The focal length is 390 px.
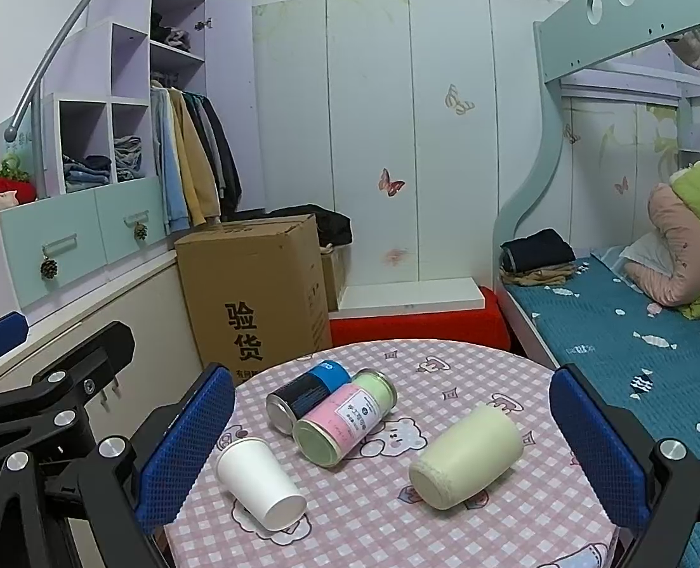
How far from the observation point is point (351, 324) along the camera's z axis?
5.286 ft

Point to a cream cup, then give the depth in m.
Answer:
[469,457], 0.333 m

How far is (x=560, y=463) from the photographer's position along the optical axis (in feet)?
1.188

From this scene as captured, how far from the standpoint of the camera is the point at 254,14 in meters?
1.571

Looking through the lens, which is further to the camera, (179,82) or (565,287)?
(179,82)

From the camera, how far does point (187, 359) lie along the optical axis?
130.9 centimetres

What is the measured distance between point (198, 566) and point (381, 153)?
1.726 m

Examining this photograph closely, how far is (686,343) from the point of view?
909mm

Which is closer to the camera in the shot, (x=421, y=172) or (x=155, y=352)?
(x=155, y=352)

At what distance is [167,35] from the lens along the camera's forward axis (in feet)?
4.348

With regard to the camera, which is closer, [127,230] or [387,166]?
[127,230]

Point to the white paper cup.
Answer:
[261, 482]

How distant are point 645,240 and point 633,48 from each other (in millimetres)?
895

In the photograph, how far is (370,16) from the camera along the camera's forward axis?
153.0 centimetres

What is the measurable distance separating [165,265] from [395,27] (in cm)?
143.0

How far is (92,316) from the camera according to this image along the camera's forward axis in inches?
33.93

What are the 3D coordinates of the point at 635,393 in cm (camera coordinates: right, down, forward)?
(72.6, 30.1, 78.9)

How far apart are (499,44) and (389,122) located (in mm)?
671

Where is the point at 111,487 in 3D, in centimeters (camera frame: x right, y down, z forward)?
(-4.8, 4.1, 5.9)
